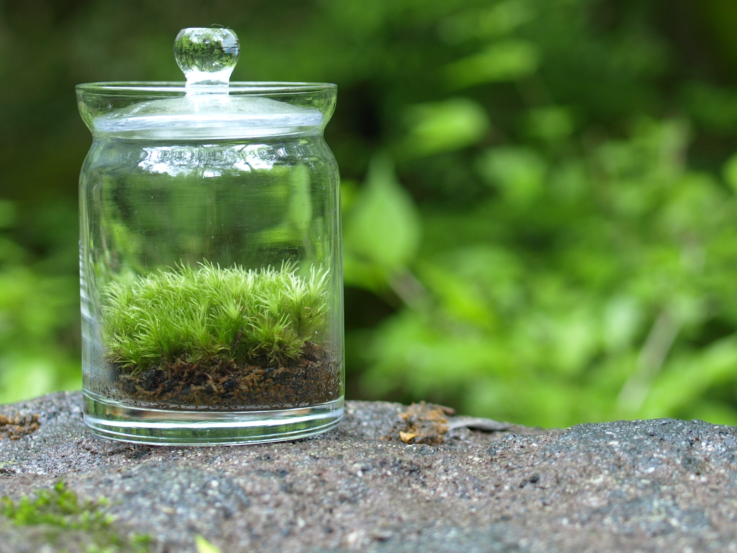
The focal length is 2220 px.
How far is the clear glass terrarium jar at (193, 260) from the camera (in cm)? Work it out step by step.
Endpoints: (209, 27), (214, 444)
Actual size: about 13.2 cm
Apparent size = sqrt((214 - 209)^2 + (444 - 27)^2) = 417 px
Distance from the camera = focal length * actual size / apparent size = 2220 * 13.2 / 417 = 70.3 cm
